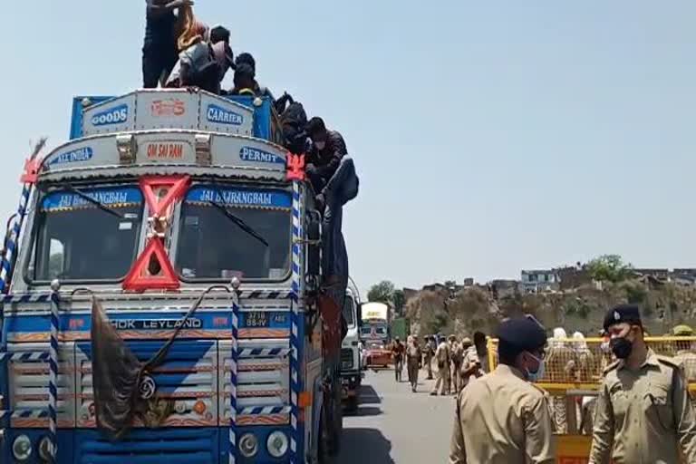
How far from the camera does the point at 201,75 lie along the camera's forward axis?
32.0 feet

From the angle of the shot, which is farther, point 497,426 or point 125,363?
point 125,363

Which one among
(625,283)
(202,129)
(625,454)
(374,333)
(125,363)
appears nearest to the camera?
(625,454)

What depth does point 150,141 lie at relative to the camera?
800cm

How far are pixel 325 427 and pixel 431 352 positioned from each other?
88.3ft

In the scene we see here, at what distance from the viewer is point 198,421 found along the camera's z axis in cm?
710

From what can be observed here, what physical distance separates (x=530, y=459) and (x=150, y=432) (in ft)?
12.4

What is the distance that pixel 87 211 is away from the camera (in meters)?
7.83

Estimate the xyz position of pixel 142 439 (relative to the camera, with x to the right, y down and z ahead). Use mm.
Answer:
(-1621, 1636, 7078)

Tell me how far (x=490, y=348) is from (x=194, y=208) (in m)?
3.42

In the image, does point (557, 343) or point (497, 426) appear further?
point (557, 343)

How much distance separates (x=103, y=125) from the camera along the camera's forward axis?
8.80 m

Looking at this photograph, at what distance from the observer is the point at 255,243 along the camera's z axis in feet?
25.5

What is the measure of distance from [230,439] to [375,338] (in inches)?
1691

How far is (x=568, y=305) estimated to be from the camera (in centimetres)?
6044

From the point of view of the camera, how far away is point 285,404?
720 centimetres

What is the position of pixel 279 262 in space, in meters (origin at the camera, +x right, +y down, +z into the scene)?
(-0.59, 0.26, 7.75)

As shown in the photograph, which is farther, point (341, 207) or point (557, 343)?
point (341, 207)

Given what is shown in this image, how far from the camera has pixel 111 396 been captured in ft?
23.0

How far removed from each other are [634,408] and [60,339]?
14.5ft

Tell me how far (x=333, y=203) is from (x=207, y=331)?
143 inches

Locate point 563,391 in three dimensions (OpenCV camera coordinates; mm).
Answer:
(1828, 1359, 7613)

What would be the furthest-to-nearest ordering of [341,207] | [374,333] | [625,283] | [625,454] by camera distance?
[625,283] > [374,333] > [341,207] > [625,454]
